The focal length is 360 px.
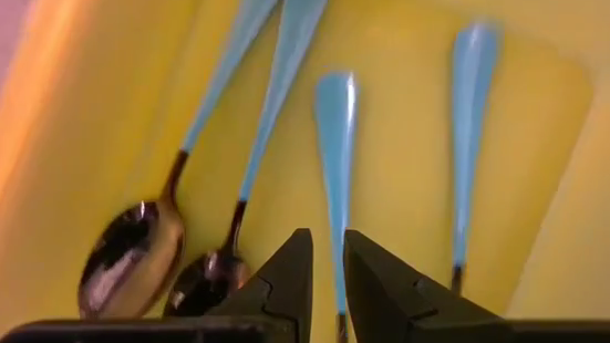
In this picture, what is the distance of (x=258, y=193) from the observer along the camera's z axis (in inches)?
5.85

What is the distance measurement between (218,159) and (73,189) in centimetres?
5.3

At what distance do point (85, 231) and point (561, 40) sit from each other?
0.204m

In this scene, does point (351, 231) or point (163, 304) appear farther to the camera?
point (163, 304)

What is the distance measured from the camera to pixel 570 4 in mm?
150

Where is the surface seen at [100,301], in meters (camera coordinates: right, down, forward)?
(-0.074, 0.047, 0.126)

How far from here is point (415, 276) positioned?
0.243ft

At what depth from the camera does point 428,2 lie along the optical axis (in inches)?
5.87

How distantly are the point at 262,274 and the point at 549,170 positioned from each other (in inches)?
5.33

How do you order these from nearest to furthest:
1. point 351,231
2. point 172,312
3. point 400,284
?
point 400,284 → point 351,231 → point 172,312

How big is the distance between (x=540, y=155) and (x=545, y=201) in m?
0.019

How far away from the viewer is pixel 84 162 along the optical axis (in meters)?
0.121

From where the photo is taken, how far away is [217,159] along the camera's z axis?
14.9 centimetres

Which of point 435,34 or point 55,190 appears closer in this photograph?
point 55,190

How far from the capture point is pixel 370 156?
15.0cm

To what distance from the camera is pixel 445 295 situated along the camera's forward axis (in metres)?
0.066

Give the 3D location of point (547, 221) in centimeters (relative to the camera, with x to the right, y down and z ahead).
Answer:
(10.0, 2.1, 14.9)
